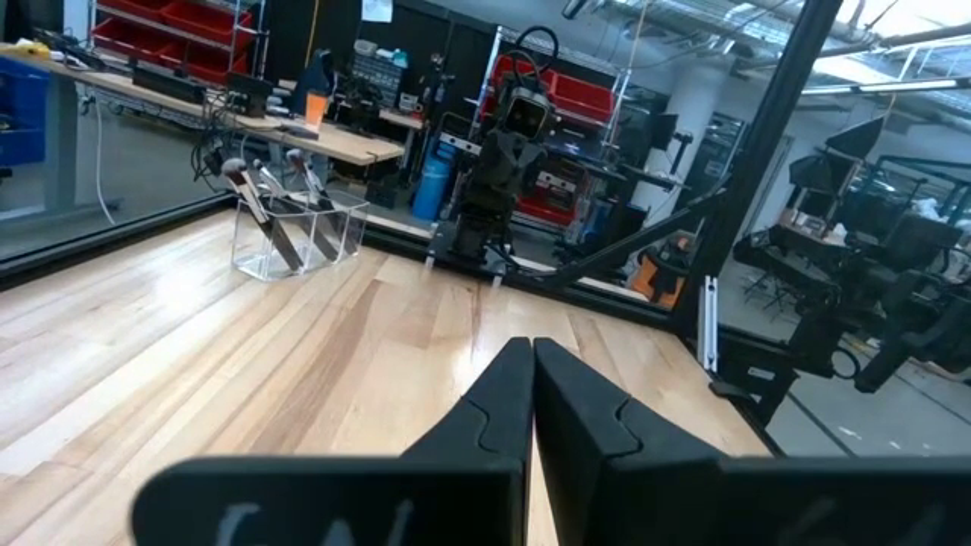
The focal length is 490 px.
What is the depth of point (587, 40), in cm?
412.4
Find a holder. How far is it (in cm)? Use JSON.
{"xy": [311, 235], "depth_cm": 60.2}
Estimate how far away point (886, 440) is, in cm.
263.1
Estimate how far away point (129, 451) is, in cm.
29.0
